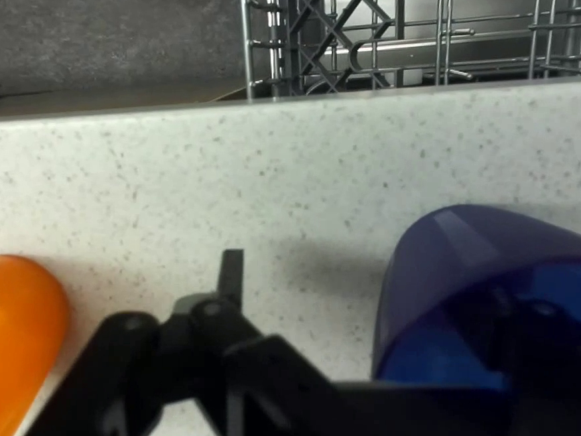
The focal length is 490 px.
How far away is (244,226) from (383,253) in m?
0.05

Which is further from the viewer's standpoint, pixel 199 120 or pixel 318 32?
pixel 318 32

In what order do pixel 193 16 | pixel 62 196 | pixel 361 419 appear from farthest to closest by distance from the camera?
1. pixel 193 16
2. pixel 62 196
3. pixel 361 419

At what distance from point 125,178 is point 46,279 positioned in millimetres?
57

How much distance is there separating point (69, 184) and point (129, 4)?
38.06 inches

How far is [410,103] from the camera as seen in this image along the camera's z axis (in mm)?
172

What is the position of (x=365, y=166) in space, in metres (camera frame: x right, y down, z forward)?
(0.027, -0.019, 0.180)

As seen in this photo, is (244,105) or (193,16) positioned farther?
(193,16)

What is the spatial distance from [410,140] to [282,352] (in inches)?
4.12

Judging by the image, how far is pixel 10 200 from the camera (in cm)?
19.5

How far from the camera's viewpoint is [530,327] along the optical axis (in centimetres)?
11.7

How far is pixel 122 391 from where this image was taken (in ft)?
0.30

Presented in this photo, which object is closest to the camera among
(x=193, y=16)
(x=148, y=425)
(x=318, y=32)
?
(x=148, y=425)

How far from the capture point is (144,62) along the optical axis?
104.7 cm

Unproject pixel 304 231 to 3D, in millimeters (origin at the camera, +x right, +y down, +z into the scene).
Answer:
(5, 5, 190)

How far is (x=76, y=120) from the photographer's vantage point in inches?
7.24

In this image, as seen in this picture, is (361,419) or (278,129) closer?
(361,419)

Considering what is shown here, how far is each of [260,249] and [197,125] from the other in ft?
0.18

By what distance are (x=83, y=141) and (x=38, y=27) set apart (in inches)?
41.39

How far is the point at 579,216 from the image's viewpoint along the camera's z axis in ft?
0.59

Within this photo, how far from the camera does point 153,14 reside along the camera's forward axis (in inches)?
39.97

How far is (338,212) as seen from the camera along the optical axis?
18.6 centimetres

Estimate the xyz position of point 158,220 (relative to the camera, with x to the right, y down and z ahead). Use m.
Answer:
(-0.054, 0.001, 0.194)
